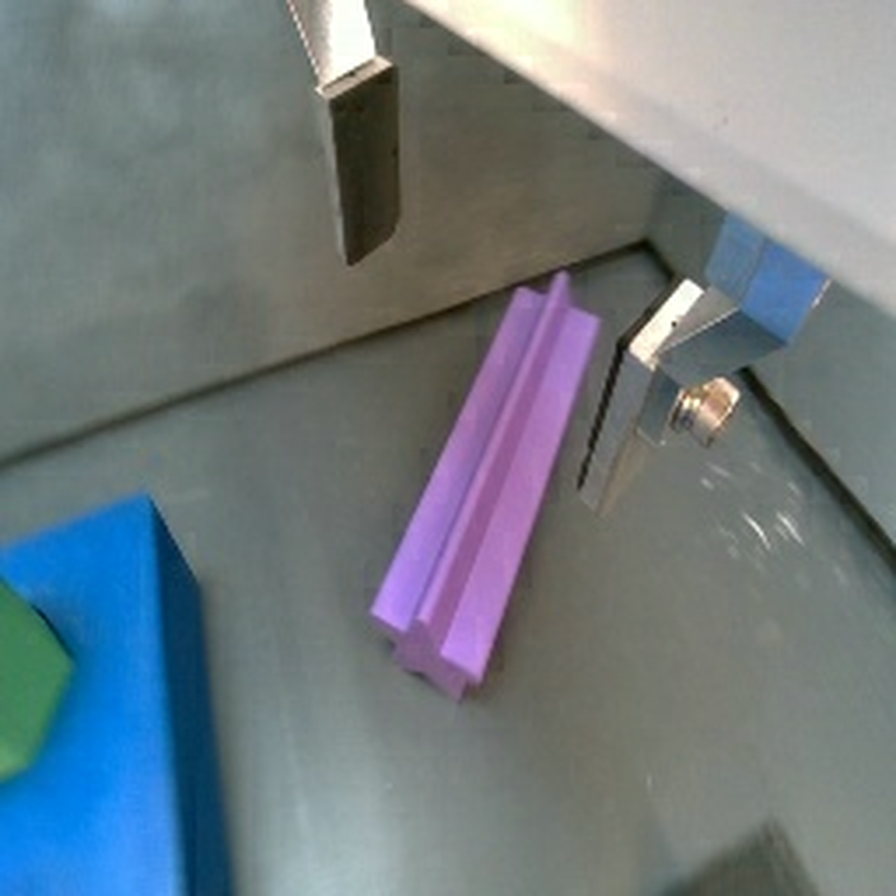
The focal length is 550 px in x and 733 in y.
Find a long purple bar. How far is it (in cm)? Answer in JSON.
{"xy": [442, 600], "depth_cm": 18.6}
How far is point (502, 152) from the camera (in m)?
0.298
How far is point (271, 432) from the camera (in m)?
0.268
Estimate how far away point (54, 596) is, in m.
0.172
